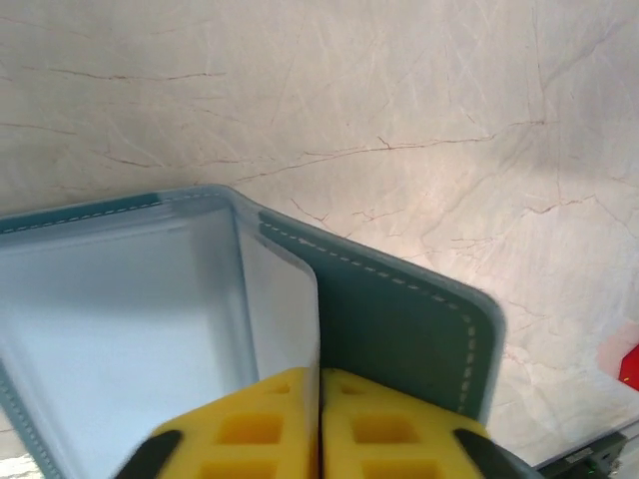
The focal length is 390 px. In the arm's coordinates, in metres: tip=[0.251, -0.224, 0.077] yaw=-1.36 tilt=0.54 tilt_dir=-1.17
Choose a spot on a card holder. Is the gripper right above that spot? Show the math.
Card holder: pixel (399, 319)
Spot straight below the gripper: (245, 306)
Offset right in the picture ≈ 0.005 m
Offset up in the picture ≈ 0.028 m, ignoring height (the point only appears below the landing spot because of the viewpoint)
Picture right, in the arm's axes = (cos(yaw), sin(yaw)) = (cos(-1.36), sin(-1.36)) = (0.209, -0.978)
Picture up, in the arm's axes = (-sin(yaw), cos(yaw)) = (0.978, 0.209)
Move = offset right * picture right + offset up * picture up = 0.005 * (0.209, -0.978) + 0.028 * (0.978, 0.209) = (0.028, 0.001) m
Target = tip + move = (0.251, -0.224) + (0.028, 0.001) = (0.279, -0.223) m
Length of the move = sqrt(0.028^2 + 0.001^2) = 0.028 m
Lined up (within 0.02 m)? 0.028 >= 0.02, so no
